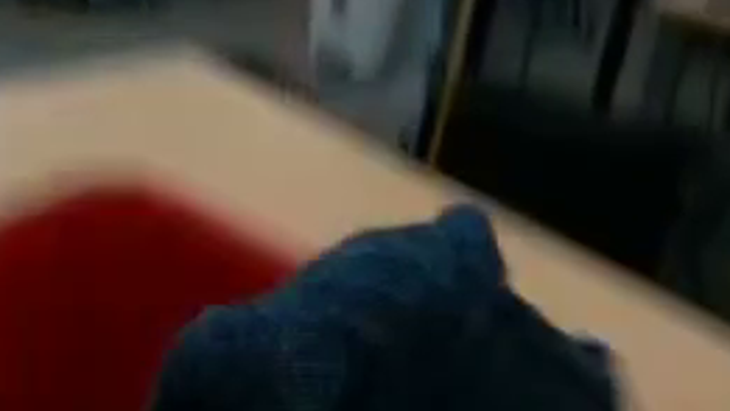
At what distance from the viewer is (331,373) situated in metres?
0.10

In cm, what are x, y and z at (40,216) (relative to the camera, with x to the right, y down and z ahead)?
(-17.3, 0.5, 46.7)

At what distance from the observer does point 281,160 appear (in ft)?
3.50

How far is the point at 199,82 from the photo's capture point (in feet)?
4.17

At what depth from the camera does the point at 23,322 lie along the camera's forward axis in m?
0.47

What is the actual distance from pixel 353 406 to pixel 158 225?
41.3 centimetres

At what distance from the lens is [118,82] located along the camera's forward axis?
1.24 m

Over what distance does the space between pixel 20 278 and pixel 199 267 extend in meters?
0.10

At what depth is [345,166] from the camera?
1.07 m

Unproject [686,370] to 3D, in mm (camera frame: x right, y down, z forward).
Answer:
(233, 124, 721)

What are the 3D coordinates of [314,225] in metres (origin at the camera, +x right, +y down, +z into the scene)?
(-0.055, 0.021, 0.939)

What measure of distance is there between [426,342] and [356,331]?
0.047ft

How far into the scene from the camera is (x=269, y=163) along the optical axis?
3.466 feet

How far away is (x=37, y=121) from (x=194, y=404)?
1077 mm

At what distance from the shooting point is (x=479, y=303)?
0.13 meters

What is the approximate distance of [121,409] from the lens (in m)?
0.54
